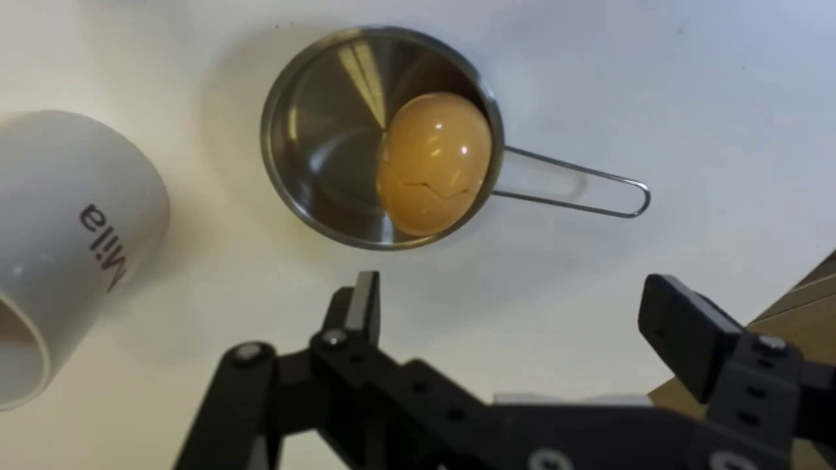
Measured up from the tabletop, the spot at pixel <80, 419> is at 0 millimetres.
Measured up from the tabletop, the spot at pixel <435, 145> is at 35 millimetres.
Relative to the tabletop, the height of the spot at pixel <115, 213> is 36 millimetres.
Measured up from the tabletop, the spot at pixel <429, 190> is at 41 millimetres.
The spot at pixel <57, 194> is 49 millimetres above the tabletop.
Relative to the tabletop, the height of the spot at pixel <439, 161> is 38 millimetres.
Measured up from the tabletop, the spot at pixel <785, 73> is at 0 millimetres.
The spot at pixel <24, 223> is 67 millimetres above the tabletop.
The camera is 205 millimetres above the tabletop.
